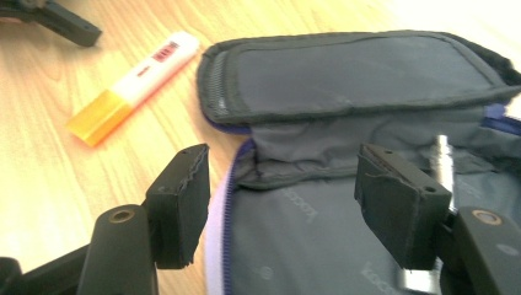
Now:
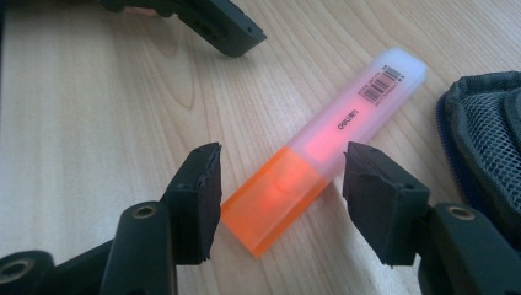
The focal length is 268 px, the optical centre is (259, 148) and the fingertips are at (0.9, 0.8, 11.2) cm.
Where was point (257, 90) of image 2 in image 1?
[102, 65]
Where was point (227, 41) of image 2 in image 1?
[73, 35]
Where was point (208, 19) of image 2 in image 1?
[55, 22]
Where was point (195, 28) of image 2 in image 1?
[50, 29]
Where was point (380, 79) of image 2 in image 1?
[167, 48]
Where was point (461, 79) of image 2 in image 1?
[215, 44]
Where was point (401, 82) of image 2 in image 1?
[178, 49]
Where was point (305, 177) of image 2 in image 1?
[116, 102]
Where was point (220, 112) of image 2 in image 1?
[78, 80]
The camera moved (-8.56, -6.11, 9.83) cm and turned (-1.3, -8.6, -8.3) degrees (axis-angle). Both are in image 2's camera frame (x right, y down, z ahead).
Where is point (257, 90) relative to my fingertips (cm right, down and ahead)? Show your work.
Same point in image 1: (102, 65)
Lens distortion: small
With the camera's turn undone = (102, 65) rotated by (1.3, 8.6, 8.3) degrees = (164, 46)
Shift in x = 164 - 257 = -93 px
Pixels from centre = 164 - 259 = -95 px
Depth = (focal length × move right - pixels from centre × move ahead) / shift = (268 × (-8.56) - (-95) × 9.83) / (-93) = (-2294.08 - (-933.85)) / (-93) = -1360.23 / (-93) = 14.6 cm
Right of the camera = (x - centre x) × depth / focal length = (257 - 259) × 14.6 / 268 = -0.1 cm
Down from the camera = (y - centre y) × depth / focal length = (90 - 148) × 14.6 / 268 = -3.2 cm
From the fingertips = (right, down, depth) - fingertips = (-0.1, -3.2, 14.6) - (0.9, 0.8, 11.2) = (-1.0, -4.0, 3.4) cm
Would the fingertips close on that exact spot? no
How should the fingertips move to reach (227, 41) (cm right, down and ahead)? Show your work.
Same point in image 1: (73, 35)
Lens distortion: small
With the camera's turn undone = (73, 35) rotated by (1.3, 8.6, 8.3) degrees = (142, 16)
Shift in x = 142 - 227 = -85 px
Pixels from centre = 142 - 259 = -117 px
Depth = (focal length × move right - pixels from centre × move ahead) / shift = (268 × (-8.56) - (-117) × 9.83) / (-85) = (-2294.08 - (-1150.11)) / (-85) = -1143.97 / (-85) = 13.5 cm
Right of the camera = (x - centre x) × depth / focal length = (227 - 259) × 13.5 / 268 = -1.6 cm
Down from the camera = (y - centre y) × depth / focal length = (41 - 148) × 13.5 / 268 = -5.4 cm
From the fingertips = (right, down, depth) - fingertips = (-1.6, -5.4, 13.5) - (0.9, 0.8, 11.2) = (-2.5, -6.2, 2.3) cm
Would the fingertips close on that exact spot? no
